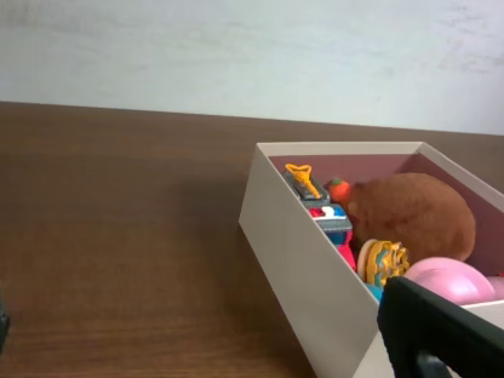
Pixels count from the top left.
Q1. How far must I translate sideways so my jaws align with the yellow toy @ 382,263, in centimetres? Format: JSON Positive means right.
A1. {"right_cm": 14.8}

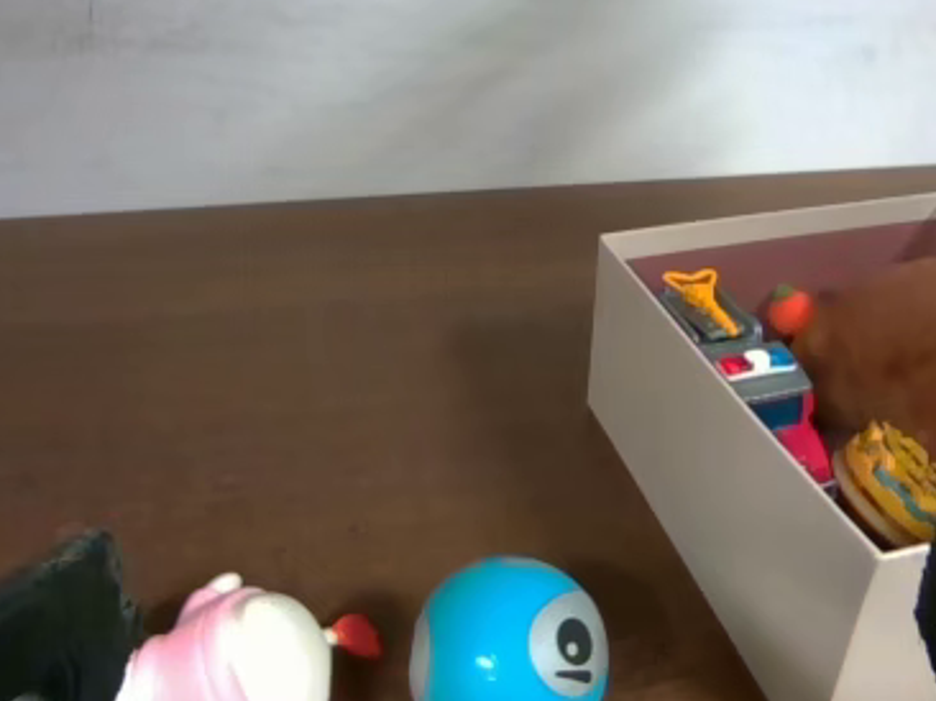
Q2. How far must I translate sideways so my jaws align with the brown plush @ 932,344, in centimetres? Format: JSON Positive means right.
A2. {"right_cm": 16.4}

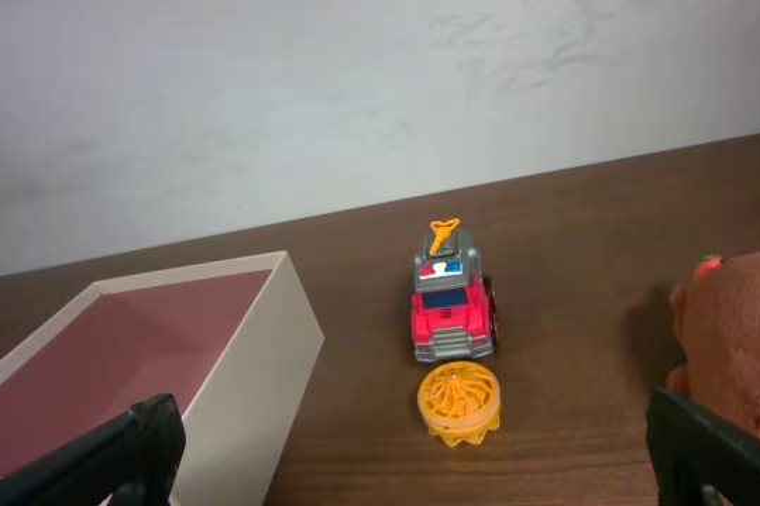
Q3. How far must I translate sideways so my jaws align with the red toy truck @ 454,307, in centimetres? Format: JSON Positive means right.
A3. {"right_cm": 3.6}

